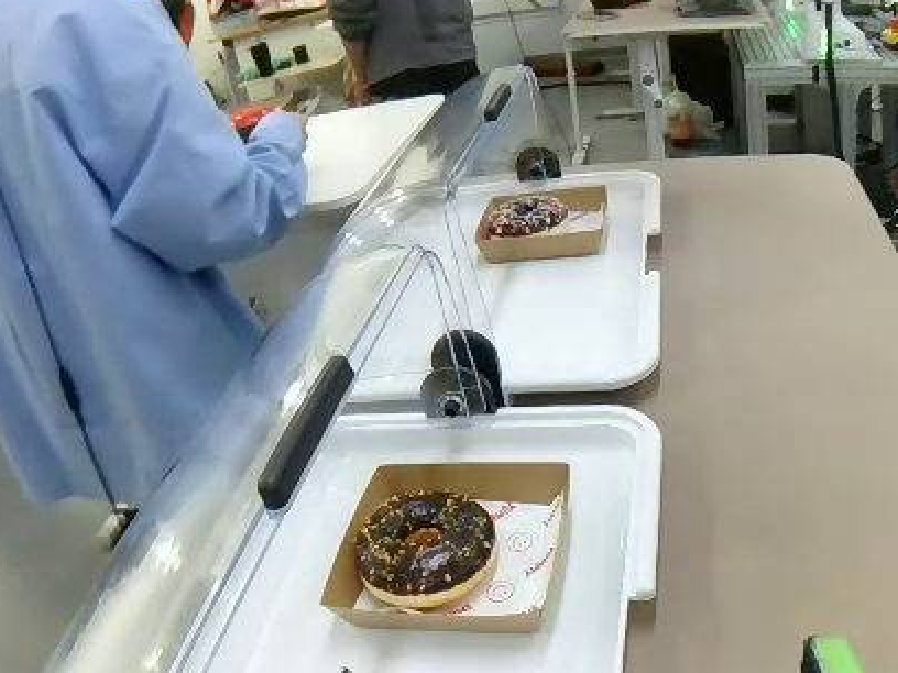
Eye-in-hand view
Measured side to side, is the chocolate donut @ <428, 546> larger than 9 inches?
No.

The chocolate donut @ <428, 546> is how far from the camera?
Approx. 20.2 inches.

